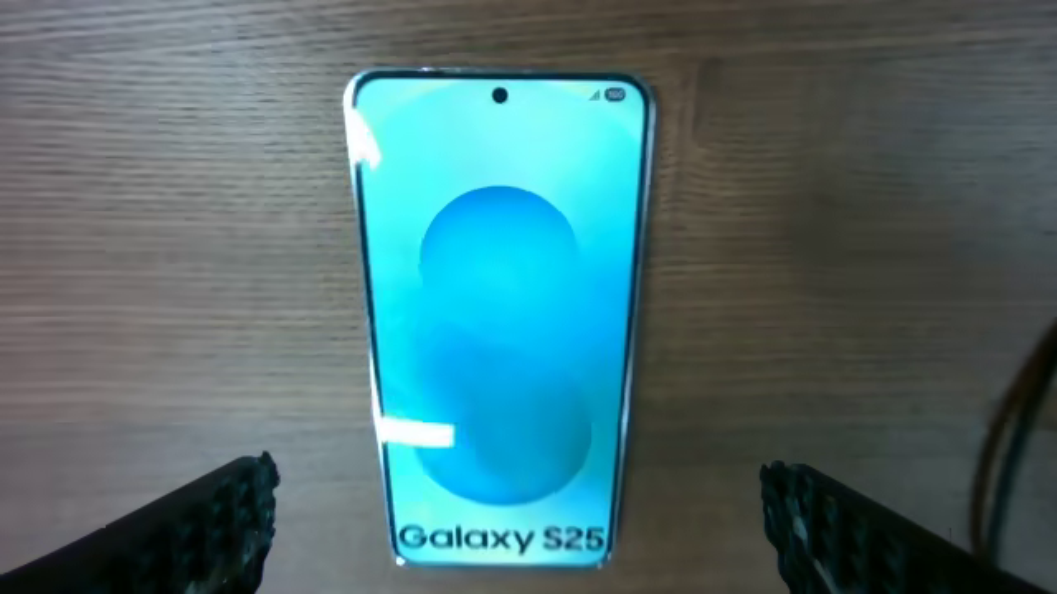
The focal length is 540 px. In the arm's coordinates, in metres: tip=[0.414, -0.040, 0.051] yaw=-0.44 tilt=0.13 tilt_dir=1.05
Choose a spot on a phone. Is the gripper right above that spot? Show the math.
Phone: pixel (494, 314)
Going straight down, the gripper lands at: (524, 364)
Error right in the image ≈ -0.008 m
Error up in the image ≈ 0.015 m
Image right, in the arm's axes = (cos(yaw), sin(yaw)) = (cos(-0.44), sin(-0.44)) = (0.905, -0.426)
Image up, in the arm's axes = (-sin(yaw), cos(yaw)) = (0.426, 0.905)
Move = error right × image right + error up × image up = -0.008 × (0.905, -0.426) + 0.015 × (0.426, 0.905) = (-0.001, 0.017) m
Target = tip + move = (0.414, -0.040) + (-0.001, 0.017) = (0.413, -0.023) m
Length of the move = √((-0.001)² + 0.017²) = 0.017 m
Lined up (within 0.02 m)? 0.017 < 0.02, so yes
